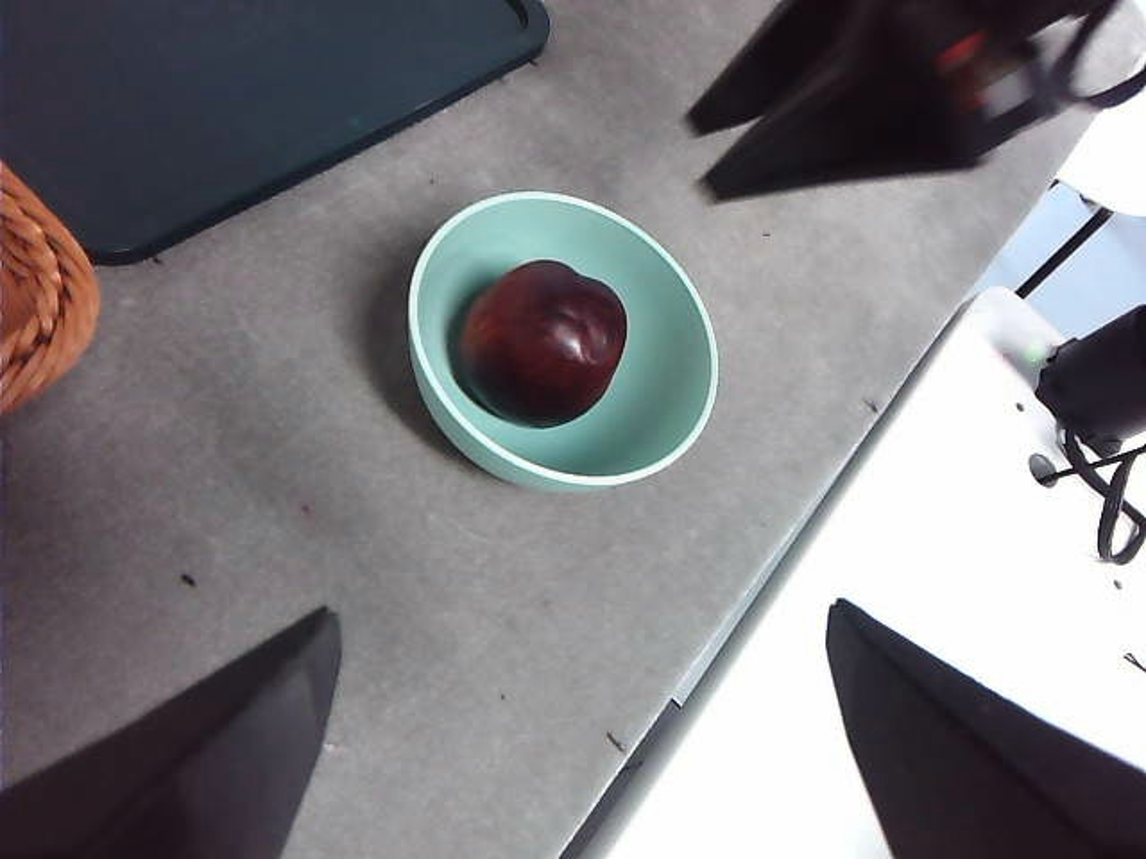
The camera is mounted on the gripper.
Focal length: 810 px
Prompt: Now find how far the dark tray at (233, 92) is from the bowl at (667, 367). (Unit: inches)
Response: 8.4 in

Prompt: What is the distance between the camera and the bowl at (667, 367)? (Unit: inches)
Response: 13.2 in

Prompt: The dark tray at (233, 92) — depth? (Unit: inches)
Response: 13.3 in

